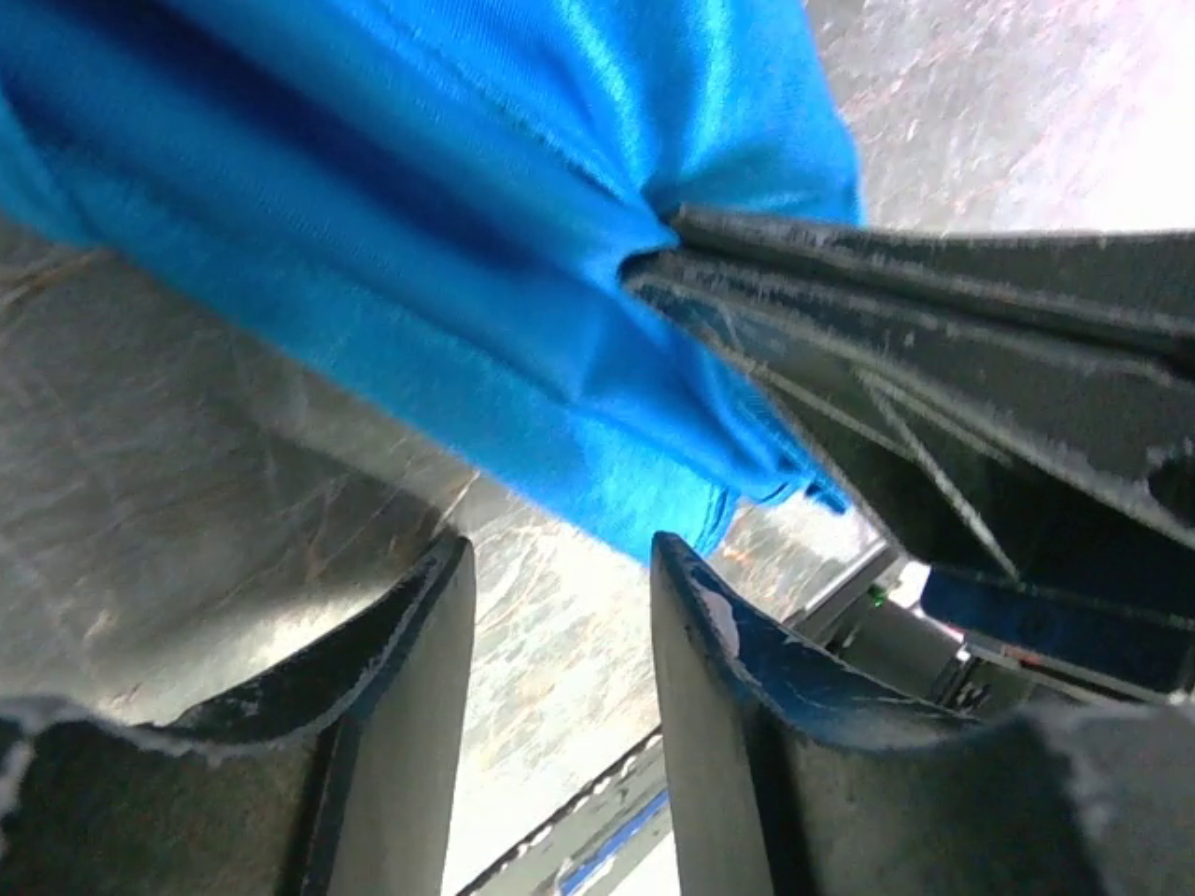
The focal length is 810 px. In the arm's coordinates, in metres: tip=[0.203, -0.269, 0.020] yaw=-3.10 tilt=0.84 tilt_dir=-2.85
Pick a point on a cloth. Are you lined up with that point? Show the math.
Cloth: at (387, 168)
Spot straight below the gripper: (503, 514)
Error right in the image ≈ -0.019 m
Error up in the image ≈ 0.074 m
Image right, in the arm's axes = (cos(yaw), sin(yaw)) = (cos(-3.10), sin(-3.10)) = (-0.999, -0.042)
Image up, in the arm's axes = (-sin(yaw), cos(yaw)) = (0.042, -0.999)
Move = error right × image right + error up × image up = -0.019 × (-0.999, -0.042) + 0.074 × (0.042, -0.999) = (0.022, -0.073) m
New position = tip + move = (0.203, -0.269) + (0.022, -0.073) = (0.225, -0.342) m
Distance to move = √(0.022² + (-0.073)²) = 0.076 m
Lined up (within 0.02 m)? 0.076 ≥ 0.02, so no
